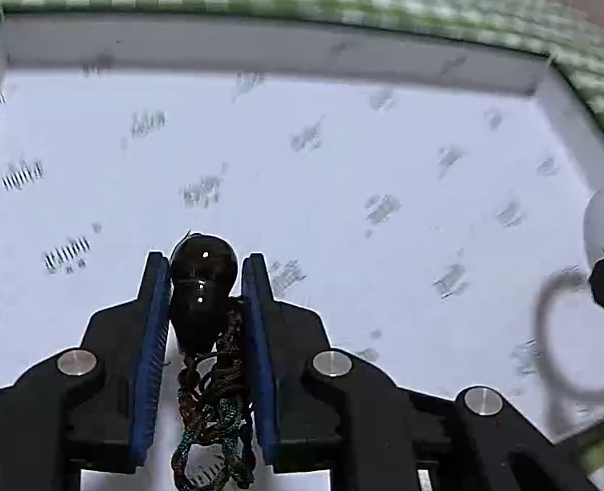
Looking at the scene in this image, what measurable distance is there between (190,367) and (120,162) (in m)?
0.11

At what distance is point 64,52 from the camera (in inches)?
7.97

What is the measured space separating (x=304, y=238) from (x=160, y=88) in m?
0.10

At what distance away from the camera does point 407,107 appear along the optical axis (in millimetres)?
257

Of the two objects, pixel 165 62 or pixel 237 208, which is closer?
pixel 237 208

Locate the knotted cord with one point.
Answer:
[212,420]

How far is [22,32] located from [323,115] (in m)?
0.15

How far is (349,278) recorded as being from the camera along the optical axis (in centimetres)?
18.8

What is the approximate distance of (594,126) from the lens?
0.26 metres

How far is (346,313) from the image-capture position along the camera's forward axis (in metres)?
0.18

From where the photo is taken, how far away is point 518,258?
0.22 meters

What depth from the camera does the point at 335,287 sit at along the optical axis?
185 millimetres

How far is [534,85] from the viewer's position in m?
0.29

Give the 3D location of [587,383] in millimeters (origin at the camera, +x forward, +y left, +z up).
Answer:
(189, -130, -67)

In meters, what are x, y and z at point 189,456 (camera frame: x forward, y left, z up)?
(0.112, 0.025, -0.053)

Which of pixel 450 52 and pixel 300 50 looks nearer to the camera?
pixel 300 50

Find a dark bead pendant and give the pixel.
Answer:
(202, 284)

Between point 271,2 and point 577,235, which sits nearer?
point 577,235

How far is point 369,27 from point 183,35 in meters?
0.10
